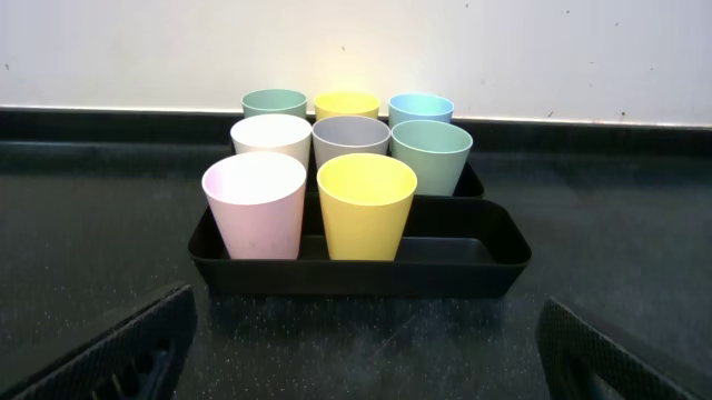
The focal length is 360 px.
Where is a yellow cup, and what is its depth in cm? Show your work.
Position in the image: (367, 181)
Edge pixels: (367, 153), (367, 259)
Size in pixels = 259 - 153 = 106 px
Actual size ≈ 8.6 cm
Depth = focal length · actual size / size in pixels = 360 · 8.6 / 106 = 29.2 cm
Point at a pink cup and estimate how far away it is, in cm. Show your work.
Position in the image: (253, 181)
Edge pixels: (254, 152), (254, 258)
Size in pixels = 258 - 152 = 106 px
Actual size ≈ 8.4 cm
Depth = focal length · actual size / size in pixels = 360 · 8.4 / 106 = 28.5 cm
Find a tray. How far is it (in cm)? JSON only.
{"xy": [451, 226], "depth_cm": 33.7}
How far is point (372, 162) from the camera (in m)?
0.297
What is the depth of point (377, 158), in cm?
29.5
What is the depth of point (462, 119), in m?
0.507
